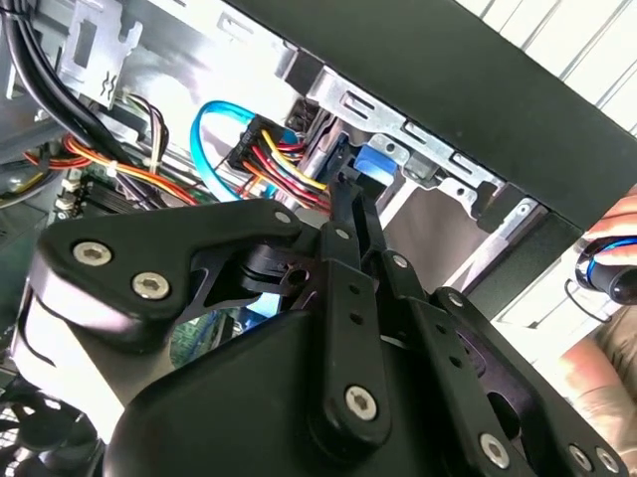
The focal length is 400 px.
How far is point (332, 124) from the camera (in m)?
0.17
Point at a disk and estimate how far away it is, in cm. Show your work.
Pixel: (370, 165)
Endpoints: (357, 154), (394, 176)
Apparent size = √((394 − 357)² + (176 − 154)²) = 43 px
Physical size ≈ 1.7 cm
Distance from the camera = focal length × physical size ÷ apparent size = 400 × 1.7 ÷ 43 = 15.8 cm
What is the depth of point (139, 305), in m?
0.07
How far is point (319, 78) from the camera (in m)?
0.13
